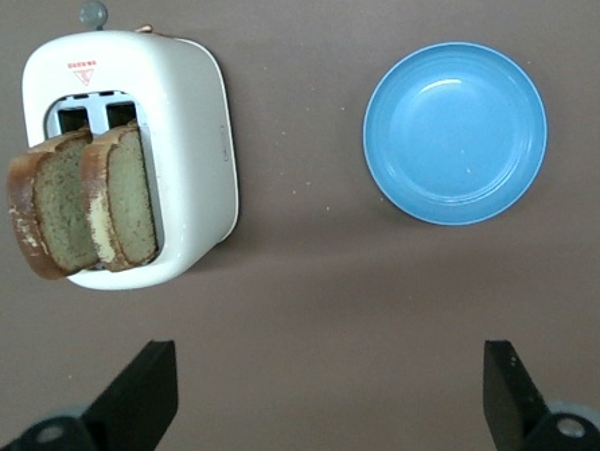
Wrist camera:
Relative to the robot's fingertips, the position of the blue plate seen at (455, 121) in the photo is higher.
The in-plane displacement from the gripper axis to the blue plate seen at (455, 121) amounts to 11.0 cm right and 6.1 cm up.
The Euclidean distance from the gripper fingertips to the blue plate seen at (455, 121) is 43.9 cm.
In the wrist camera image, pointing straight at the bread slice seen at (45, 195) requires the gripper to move up.
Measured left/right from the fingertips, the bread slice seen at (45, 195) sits 22.1 cm left.
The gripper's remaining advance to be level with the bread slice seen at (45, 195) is 21.1 cm.
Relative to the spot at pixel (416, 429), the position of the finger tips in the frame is higher.
